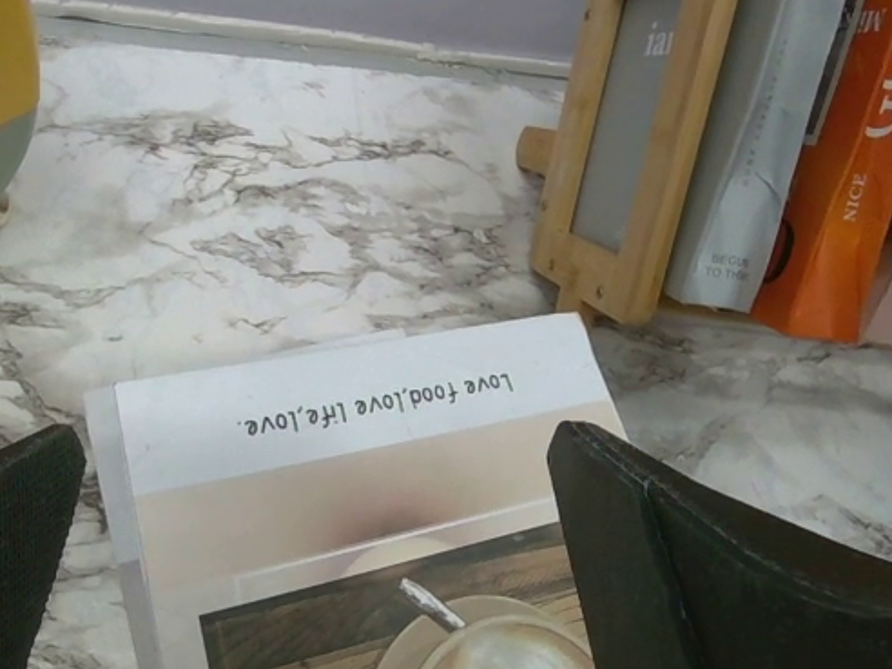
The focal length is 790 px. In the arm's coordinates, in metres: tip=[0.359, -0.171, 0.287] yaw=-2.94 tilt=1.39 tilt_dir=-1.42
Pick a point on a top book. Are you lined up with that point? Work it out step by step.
Top book: pixel (332, 517)
Going straight down, the gripper lands at: (262, 542)
Error right in the picture ≈ 0.020 m
Error up in the picture ≈ 0.008 m
Picture right, in the arm's axes = (cos(yaw), sin(yaw)) = (cos(-2.94), sin(-2.94)) = (-0.980, -0.200)
Picture up, in the arm's axes = (-sin(yaw), cos(yaw)) = (0.200, -0.980)
Move = error right · picture right + error up · picture up = 0.020 · (-0.980, -0.200) + 0.008 · (0.200, -0.980) = (-0.018, -0.012) m
Goal = tip + move = (0.359, -0.171) + (-0.018, -0.012) = (0.341, -0.183) m
Length of the move = √((-0.018)² + (-0.012)²) = 0.022 m
Lined up (within 0.02 m)? 0.022 ≥ 0.02, so no
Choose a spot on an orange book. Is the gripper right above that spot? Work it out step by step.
Orange book: pixel (851, 169)
Going straight down, the gripper lands at: (262, 542)
Error right in the picture ≈ 0.255 m
Error up in the picture ≈ 0.177 m
Picture right, in the arm's axes = (cos(yaw), sin(yaw)) = (cos(-2.94), sin(-2.94)) = (-0.980, -0.200)
Picture up, in the arm's axes = (-sin(yaw), cos(yaw)) = (0.200, -0.980)
Move = error right · picture right + error up · picture up = 0.255 · (-0.980, -0.200) + 0.177 · (0.200, -0.980) = (-0.215, -0.224) m
Goal = tip + move = (0.359, -0.171) + (-0.215, -0.224) = (0.144, -0.395) m
Length of the move = √((-0.215)² + (-0.224)²) = 0.310 m
Lined up (within 0.02 m)? 0.310 ≥ 0.02, so no
